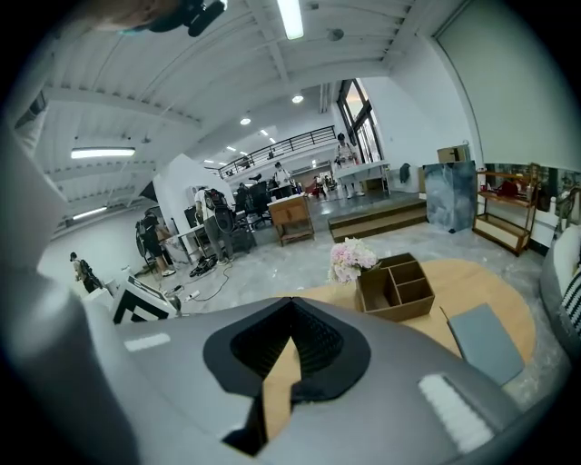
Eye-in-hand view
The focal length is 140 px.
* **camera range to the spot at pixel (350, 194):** 3.1 m
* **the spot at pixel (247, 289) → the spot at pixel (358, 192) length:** 3.1 m
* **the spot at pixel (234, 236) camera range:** 2.6 m
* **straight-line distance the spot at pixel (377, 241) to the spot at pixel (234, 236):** 2.5 m
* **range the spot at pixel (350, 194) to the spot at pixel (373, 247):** 2.1 m
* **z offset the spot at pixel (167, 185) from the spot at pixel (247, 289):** 1.2 m
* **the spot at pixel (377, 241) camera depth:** 1.5 m
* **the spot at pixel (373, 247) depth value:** 1.4 m
